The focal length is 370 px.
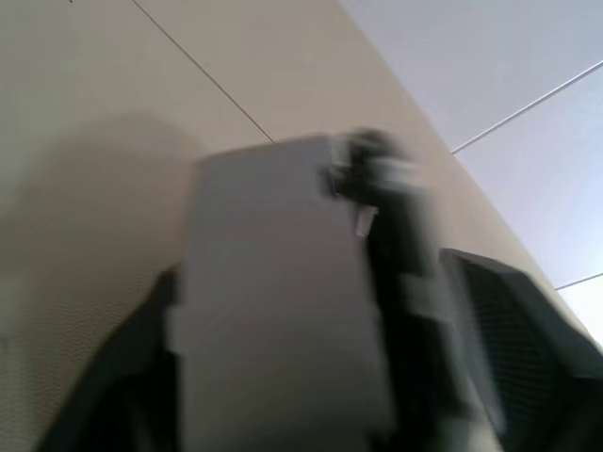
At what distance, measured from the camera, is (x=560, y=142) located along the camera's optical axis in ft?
1.927

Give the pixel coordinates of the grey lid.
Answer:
(283,302)

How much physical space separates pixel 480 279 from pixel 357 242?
0.097ft

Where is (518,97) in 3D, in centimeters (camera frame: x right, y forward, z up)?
(32.5, 55.4, 19.9)

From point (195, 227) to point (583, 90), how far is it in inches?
25.92

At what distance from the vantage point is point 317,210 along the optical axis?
7.1 cm

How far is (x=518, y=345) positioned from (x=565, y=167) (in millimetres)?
687

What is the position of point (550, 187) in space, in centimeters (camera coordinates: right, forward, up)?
(43.2, 64.1, 7.2)

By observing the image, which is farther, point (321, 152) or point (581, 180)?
point (581, 180)

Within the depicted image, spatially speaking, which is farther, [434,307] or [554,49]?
[554,49]

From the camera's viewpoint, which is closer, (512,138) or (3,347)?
(3,347)

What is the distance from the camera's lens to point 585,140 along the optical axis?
0.577 meters

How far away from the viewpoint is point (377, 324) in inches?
2.39

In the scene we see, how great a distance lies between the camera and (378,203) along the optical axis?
0.074m

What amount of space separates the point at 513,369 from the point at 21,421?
4.08 inches

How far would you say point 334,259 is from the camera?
0.065 metres

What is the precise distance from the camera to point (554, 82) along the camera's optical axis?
0.532 m

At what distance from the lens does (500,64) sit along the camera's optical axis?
53.0cm
